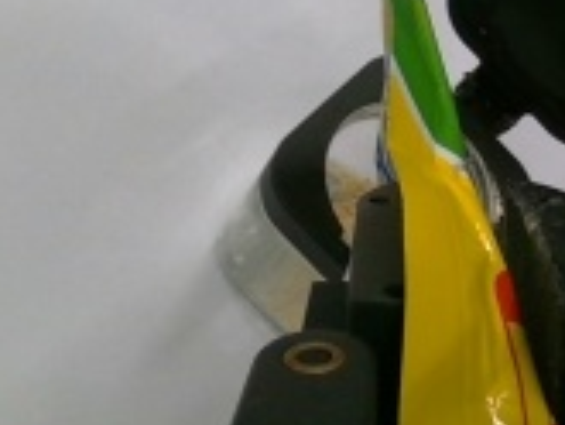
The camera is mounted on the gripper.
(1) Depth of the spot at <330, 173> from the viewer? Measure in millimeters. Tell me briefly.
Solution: The depth of the spot at <330, 173> is 221 mm.
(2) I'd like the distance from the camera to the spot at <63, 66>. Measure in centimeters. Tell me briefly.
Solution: Seen from the camera, the spot at <63, 66> lies at a depth of 29.7 cm.
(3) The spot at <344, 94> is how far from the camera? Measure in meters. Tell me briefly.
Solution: From the viewpoint of this photo, the spot at <344, 94> is 0.231 m away.
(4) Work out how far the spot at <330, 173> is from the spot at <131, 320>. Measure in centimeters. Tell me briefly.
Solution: The spot at <330, 173> and the spot at <131, 320> sit about 9.8 cm from each other.
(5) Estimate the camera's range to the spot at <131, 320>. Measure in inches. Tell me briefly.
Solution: The spot at <131, 320> lies at roughly 10.8 in from the camera.
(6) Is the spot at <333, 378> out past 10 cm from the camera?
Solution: Nope.
